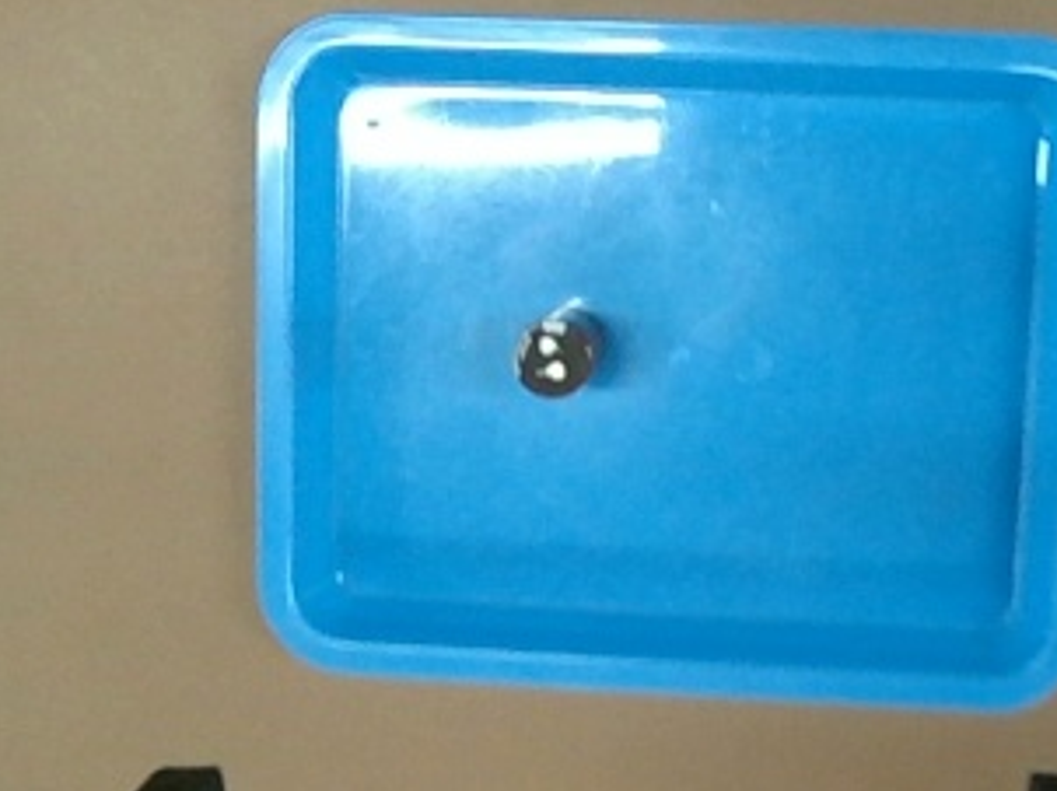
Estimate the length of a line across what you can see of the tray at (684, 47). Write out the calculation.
Real size ≈ 26.6 cm
Edge pixels: (673, 692), (696, 24)
Size in the image = √((696 − 673)² + (692 − 24)²) = 668 px
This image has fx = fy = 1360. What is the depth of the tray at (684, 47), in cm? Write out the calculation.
Distance from the camera = focal length × real size ÷ size in the image = 1360 × 26.6 ÷ 668 = 54.2 cm
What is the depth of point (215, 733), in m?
0.588
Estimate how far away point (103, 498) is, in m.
0.577
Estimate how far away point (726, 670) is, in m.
0.550
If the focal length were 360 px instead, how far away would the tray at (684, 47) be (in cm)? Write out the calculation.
Distance from the camera = focal length × real size ÷ size in the image = 360 × 26.6 ÷ 668 = 14.3 cm
